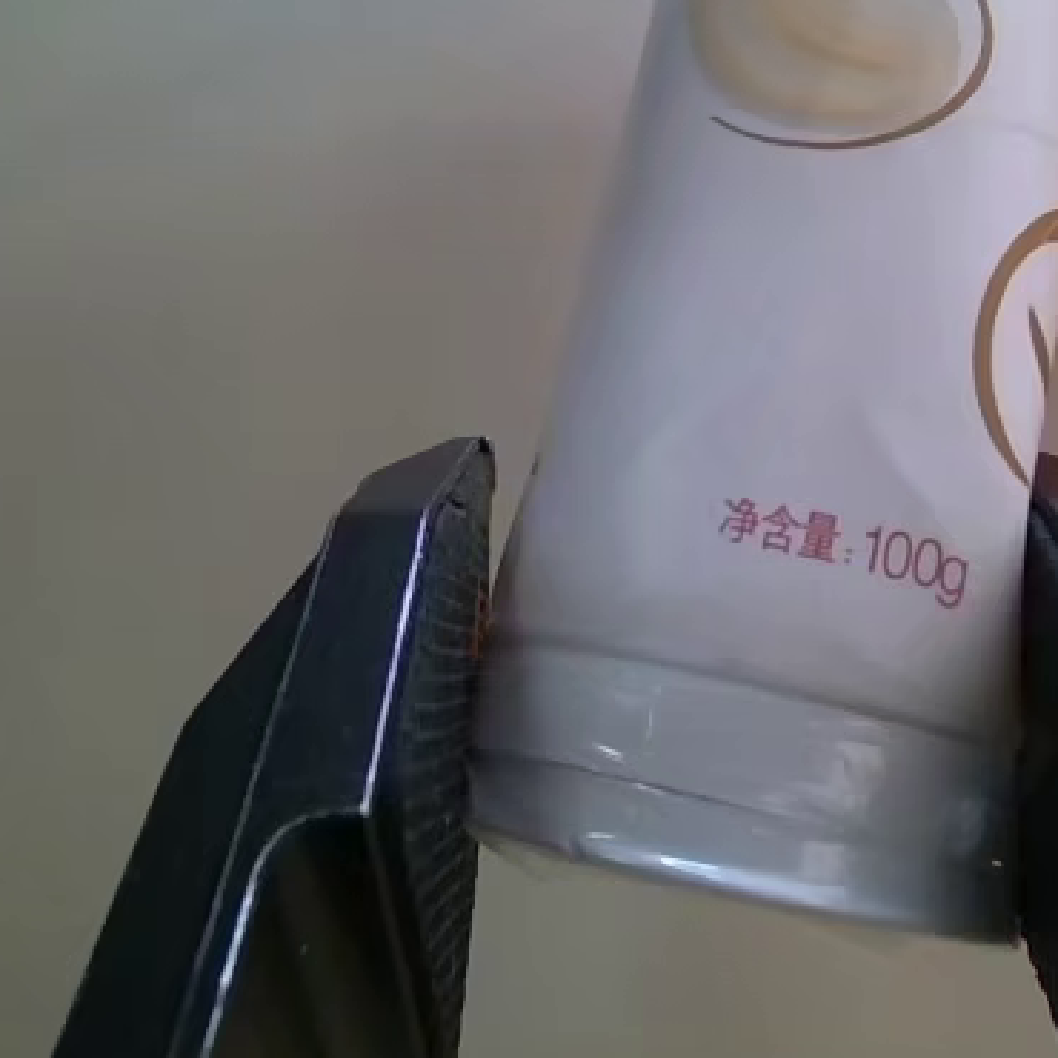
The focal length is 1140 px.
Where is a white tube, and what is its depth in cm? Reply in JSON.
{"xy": [750, 670], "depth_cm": 7.3}
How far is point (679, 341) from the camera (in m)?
0.083
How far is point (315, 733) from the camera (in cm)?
6.3
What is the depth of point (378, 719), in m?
0.064
